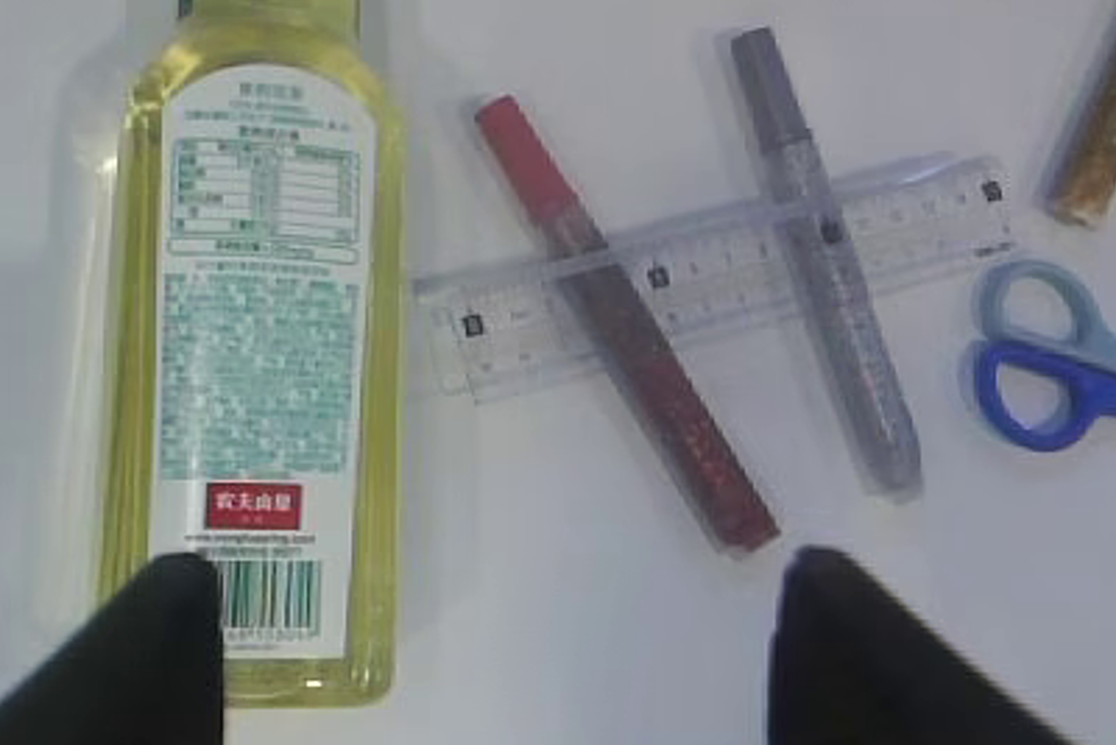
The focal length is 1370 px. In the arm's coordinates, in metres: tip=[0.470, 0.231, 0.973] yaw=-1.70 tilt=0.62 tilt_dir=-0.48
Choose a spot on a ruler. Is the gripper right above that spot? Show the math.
Ruler: at (495, 330)
Going straight down, the gripper lands at: (302, 607)
Error right in the picture: about 0.050 m
Error up in the picture: about 0.064 m
Picture right, in the arm's axes = (cos(yaw), sin(yaw)) = (cos(-1.70), sin(-1.70)) = (-0.129, -0.992)
Picture up, in the arm's axes = (-sin(yaw), cos(yaw)) = (0.992, -0.129)
Move = error right * picture right + error up * picture up = 0.050 * (-0.129, -0.992) + 0.064 * (0.992, -0.129) = (0.057, -0.058) m
New position = tip + move = (0.470, 0.231) + (0.057, -0.058) = (0.527, 0.173) m
Length of the move = sqrt(0.057^2 + (-0.058)^2) = 0.081 m
Lined up (within 0.02 m)? 0.081 >= 0.02, so no
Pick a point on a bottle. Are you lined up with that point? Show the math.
Bottle: at (260, 280)
Going straight down, the gripper lands at: (302, 607)
Error right in the picture: about -0.010 m
Error up in the picture: about 0.063 m
Picture right, in the arm's axes = (cos(yaw), sin(yaw)) = (cos(-1.70), sin(-1.70)) = (-0.129, -0.992)
Picture up, in the arm's axes = (-sin(yaw), cos(yaw)) = (0.992, -0.129)
Move = error right * picture right + error up * picture up = -0.010 * (-0.129, -0.992) + 0.063 * (0.992, -0.129) = (0.064, 0.002) m
New position = tip + move = (0.470, 0.231) + (0.064, 0.002) = (0.534, 0.233) m
Length of the move = sqrt(0.064^2 + 0.002^2) = 0.064 m
Lined up (within 0.02 m)? 0.064 >= 0.02, so no
